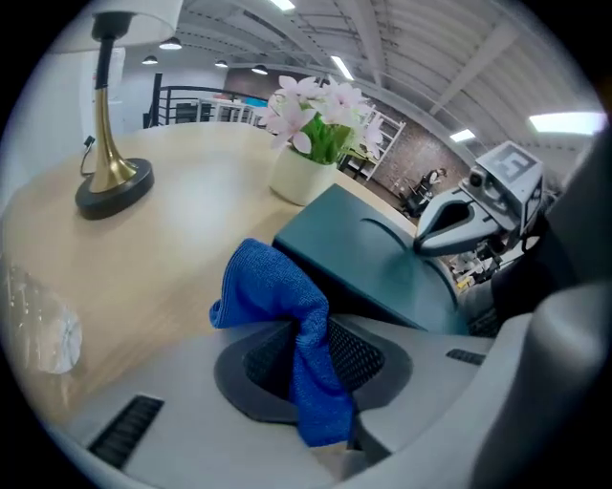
How far off is the spot at pixel [295, 270] from whoever took this picture?
Answer: 11 cm
Could you estimate how far the spot at pixel [236, 125] is from the camera?
Answer: 50 cm
What is the Euclidean distance between the blue cloth at [276, 296] and the spot at pixel [405, 155]?
Answer: 506 cm
Farther one, the spot at pixel [332, 145] or the blue cloth at [276, 296]?
Answer: The spot at pixel [332, 145]
Estimate, in the real 3D scene, the distance from the spot at pixel [317, 250] to the spot at pixel [197, 260].
Answer: 12 cm
